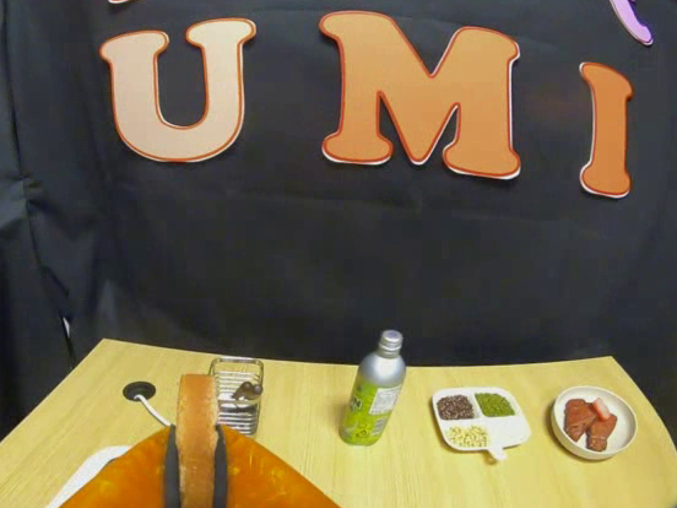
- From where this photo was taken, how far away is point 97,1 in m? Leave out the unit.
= 0.599
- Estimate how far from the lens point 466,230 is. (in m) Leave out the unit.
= 0.753
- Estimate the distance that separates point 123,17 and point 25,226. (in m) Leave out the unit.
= 0.598
